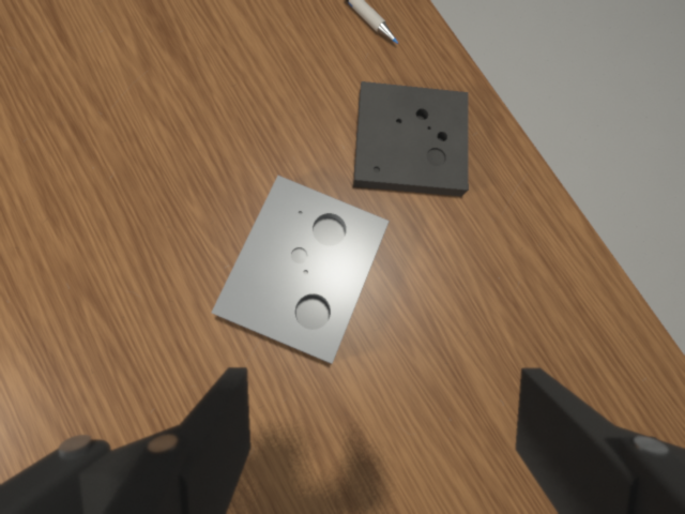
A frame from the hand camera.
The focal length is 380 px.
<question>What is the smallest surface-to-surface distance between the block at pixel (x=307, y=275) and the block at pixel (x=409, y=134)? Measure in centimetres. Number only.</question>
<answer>3.3</answer>
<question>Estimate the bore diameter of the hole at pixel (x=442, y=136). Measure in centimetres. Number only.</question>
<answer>1.3</answer>
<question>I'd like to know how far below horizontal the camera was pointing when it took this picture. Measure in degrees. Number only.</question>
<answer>77</answer>
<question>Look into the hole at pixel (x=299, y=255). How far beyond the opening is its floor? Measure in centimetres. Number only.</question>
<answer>0.5</answer>
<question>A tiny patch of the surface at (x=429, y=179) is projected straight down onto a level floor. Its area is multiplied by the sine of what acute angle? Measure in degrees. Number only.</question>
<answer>90</answer>
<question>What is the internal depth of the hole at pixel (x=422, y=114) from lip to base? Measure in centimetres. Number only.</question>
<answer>1.5</answer>
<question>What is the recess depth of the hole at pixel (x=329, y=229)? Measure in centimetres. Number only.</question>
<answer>1.6</answer>
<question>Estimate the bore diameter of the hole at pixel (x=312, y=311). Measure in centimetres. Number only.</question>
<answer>3.8</answer>
